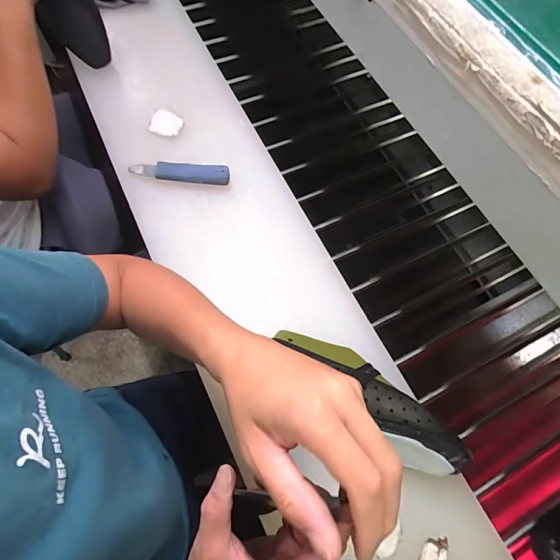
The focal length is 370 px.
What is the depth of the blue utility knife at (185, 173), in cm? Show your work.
Edge pixels: (128, 170), (230, 175)
Real size parallel to the image plane ≈ 16.3 cm
Apparent size = √((230 - 128)² + (175 - 170)²) = 102 px
Distance = focal length × real size / apparent size = 370 × 16.3 / 102 = 59.1 cm
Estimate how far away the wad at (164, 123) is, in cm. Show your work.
Edge pixels: (151, 118), (182, 128)
Real size parallel to the image plane ≈ 5.6 cm
Apparent size = √((182 - 151)² + (128 - 118)²) = 33 px
Distance = focal length × real size / apparent size = 370 × 5.6 / 33 = 62.8 cm
